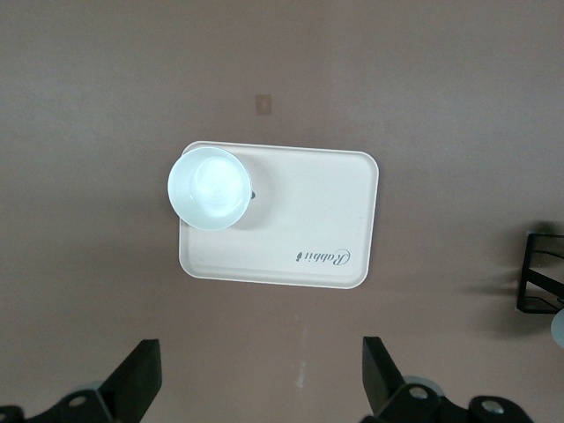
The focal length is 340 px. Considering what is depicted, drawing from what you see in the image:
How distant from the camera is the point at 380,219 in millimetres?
544

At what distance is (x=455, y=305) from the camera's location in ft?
1.849

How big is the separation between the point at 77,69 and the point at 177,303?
40.3 cm

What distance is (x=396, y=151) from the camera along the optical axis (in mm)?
526

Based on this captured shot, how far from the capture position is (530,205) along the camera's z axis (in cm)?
53.4

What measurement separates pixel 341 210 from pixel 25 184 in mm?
515

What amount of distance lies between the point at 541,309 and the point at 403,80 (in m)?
0.429

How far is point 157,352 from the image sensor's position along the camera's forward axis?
149mm

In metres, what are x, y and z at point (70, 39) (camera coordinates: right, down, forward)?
(-0.325, -0.267, 0.513)

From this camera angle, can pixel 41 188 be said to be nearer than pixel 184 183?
No

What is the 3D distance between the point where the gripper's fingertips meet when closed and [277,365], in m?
0.469

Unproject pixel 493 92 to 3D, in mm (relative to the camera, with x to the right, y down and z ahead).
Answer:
(314, -184, 508)

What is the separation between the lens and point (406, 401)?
0.101m

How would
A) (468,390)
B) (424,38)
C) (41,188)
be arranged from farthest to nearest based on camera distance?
(468,390)
(41,188)
(424,38)

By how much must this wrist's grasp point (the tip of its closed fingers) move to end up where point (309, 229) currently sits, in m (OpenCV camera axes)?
(0.050, -0.039, 0.384)

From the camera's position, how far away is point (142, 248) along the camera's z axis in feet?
1.847

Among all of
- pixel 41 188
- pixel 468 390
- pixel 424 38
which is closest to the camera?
pixel 424 38

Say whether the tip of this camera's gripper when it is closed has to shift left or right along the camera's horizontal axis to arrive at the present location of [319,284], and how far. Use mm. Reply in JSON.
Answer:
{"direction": "right", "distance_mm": 67}

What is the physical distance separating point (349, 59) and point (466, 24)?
17.6 cm

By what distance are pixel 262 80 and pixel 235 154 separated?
118mm

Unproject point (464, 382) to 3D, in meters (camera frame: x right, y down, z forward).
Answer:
(0.311, 0.290, 0.585)

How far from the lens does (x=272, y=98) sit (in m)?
0.519

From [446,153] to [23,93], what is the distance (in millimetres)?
664

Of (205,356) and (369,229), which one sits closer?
(369,229)

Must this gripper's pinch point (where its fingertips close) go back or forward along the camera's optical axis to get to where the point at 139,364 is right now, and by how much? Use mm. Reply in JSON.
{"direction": "back", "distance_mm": 36}

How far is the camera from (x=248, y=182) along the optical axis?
1.604ft

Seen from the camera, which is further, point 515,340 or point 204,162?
point 515,340
